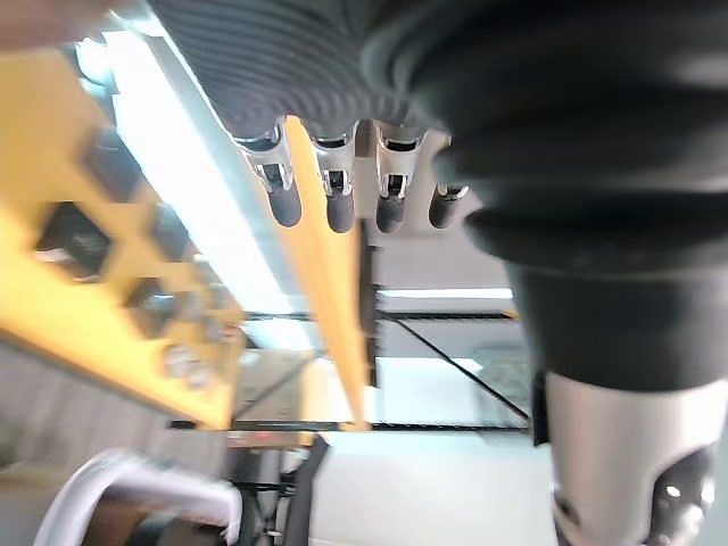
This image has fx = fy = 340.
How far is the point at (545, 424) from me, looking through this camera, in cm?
Estimated at 7.1 centimeters.
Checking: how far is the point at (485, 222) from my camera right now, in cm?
6.4 centimeters or so.
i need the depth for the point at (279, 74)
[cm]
It's 7.5 centimeters away.
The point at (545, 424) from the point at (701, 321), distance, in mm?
I get 35 millimeters.
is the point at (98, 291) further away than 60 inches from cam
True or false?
false
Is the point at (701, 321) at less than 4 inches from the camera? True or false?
true
